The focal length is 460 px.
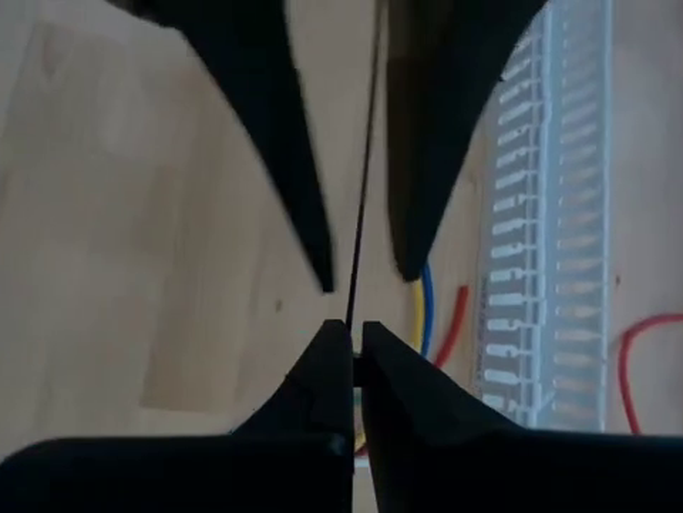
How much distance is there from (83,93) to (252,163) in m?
0.090

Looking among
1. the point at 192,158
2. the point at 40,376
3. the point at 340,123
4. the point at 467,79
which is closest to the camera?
the point at 467,79

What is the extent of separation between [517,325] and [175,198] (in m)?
0.199

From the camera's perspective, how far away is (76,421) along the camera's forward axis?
0.666ft

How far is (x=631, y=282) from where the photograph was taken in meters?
0.354

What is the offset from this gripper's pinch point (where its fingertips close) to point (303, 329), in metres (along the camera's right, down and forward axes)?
(-0.022, 0.021, 0.142)

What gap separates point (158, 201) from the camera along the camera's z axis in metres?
0.229

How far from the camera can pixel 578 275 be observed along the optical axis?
29.5cm

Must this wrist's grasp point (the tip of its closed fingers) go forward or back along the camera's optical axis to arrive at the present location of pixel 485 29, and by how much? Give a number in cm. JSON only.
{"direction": "back", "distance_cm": 1.9}

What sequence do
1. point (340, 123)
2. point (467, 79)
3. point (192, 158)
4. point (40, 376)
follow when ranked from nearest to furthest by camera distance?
1. point (467, 79)
2. point (40, 376)
3. point (192, 158)
4. point (340, 123)

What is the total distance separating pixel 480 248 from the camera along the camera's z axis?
0.992 feet

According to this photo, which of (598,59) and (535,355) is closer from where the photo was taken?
(535,355)

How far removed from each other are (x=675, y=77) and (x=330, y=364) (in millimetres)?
453

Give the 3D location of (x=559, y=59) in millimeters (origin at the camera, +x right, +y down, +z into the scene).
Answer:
(129, -117, 285)

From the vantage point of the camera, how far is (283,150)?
93 mm

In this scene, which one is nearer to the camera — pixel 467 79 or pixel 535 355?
pixel 467 79

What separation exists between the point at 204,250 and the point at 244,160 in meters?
0.054

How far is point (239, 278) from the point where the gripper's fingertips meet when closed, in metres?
0.143

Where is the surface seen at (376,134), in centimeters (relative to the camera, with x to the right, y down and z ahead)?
(2.0, -7.3, 28.2)

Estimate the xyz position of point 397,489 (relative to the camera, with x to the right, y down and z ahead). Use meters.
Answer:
(0.008, 0.034, 0.069)

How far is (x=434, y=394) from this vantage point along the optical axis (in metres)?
0.069

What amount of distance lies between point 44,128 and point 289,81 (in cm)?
18.4

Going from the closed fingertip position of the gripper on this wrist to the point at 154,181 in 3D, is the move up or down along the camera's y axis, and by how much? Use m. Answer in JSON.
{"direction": "up", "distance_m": 0.057}

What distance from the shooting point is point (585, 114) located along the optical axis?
28.8 centimetres

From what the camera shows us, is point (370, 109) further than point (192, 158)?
Yes

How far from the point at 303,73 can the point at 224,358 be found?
0.545ft

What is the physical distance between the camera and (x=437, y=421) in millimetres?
61
